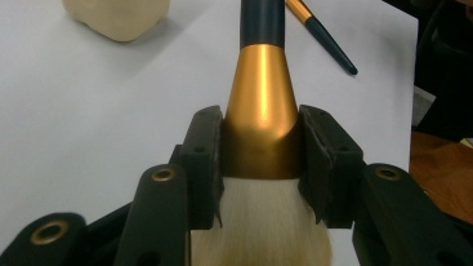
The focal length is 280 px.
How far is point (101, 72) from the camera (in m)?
0.243
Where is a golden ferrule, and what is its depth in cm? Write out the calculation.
Location: (260, 129)
Opposite edges: (260, 44), (260, 178)
Size in pixels = 178 - 44 = 134 px
Physical size ~ 4.1 cm
Distance from the camera = focal length * physical size / size in pixels = 280 * 4.1 / 134 = 8.6 cm
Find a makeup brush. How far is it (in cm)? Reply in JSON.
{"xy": [270, 234], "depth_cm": 7.4}
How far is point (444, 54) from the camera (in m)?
0.382
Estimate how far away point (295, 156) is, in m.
0.081
